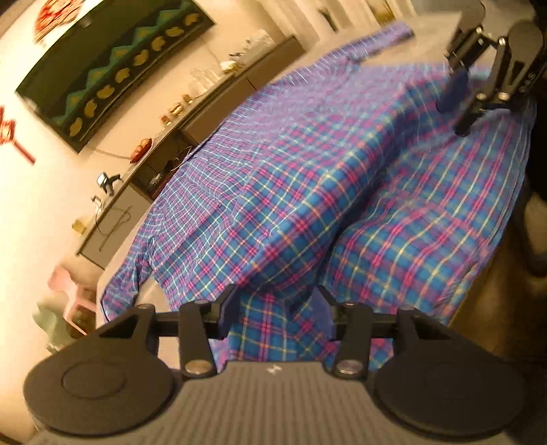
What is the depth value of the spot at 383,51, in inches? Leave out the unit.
17.5
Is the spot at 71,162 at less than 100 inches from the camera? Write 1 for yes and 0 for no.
1
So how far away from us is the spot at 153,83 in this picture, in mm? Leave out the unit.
1472
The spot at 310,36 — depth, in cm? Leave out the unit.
156.5
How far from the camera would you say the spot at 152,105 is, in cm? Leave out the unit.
154.4
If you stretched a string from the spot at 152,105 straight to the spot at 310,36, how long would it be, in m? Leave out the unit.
1.323
